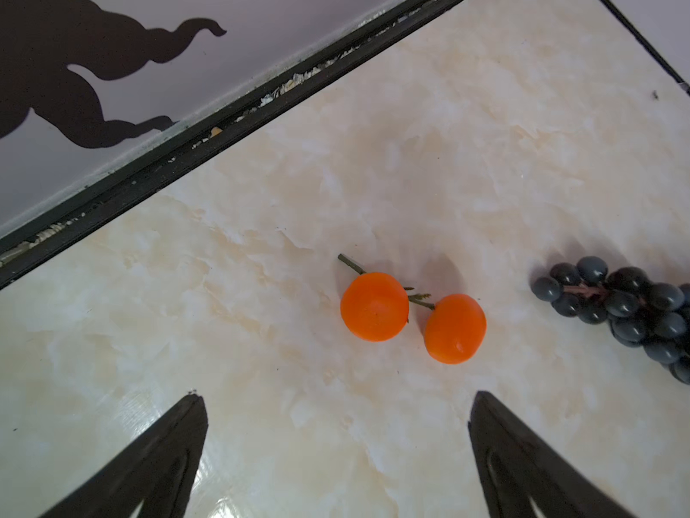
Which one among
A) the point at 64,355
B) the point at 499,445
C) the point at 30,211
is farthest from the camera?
the point at 30,211

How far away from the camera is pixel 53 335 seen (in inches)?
6.59

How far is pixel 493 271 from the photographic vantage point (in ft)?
0.750

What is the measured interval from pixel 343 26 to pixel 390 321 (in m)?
0.261

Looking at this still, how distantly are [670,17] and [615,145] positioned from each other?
18.2 cm

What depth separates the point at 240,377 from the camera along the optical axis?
7.20 inches

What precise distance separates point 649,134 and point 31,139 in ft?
1.679

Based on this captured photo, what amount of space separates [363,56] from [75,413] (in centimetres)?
31.5

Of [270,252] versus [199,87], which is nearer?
[270,252]

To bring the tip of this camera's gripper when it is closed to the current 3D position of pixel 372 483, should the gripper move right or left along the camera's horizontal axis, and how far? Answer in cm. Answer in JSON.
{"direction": "right", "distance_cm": 2.1}

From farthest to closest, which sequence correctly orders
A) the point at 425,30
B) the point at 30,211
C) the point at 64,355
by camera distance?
1. the point at 425,30
2. the point at 30,211
3. the point at 64,355

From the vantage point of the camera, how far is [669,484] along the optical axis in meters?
0.225

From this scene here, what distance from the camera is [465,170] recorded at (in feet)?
0.791

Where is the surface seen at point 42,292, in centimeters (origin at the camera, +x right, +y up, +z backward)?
(-18.5, -1.9, -17.0)

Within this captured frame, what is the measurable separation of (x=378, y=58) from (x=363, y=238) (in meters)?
0.151

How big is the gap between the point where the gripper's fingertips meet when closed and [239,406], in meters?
0.111

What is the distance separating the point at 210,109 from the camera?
0.243 metres

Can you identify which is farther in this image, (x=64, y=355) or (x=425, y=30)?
(x=425, y=30)

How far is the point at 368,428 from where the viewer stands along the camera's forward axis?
19.2cm

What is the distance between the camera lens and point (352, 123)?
229 mm

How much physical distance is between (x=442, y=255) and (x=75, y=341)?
0.811 ft

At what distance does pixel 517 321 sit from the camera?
0.225 meters

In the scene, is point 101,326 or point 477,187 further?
point 477,187

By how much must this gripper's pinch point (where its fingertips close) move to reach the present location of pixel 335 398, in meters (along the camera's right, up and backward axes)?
(-0.003, -0.037, -0.095)

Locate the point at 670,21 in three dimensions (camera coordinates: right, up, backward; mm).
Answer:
(355, 242, -320)

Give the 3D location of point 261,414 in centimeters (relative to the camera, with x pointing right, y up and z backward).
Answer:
(-5.2, -9.0, -18.2)

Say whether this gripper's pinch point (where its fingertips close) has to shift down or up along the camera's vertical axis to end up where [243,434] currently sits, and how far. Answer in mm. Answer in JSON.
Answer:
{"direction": "down", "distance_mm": 53}
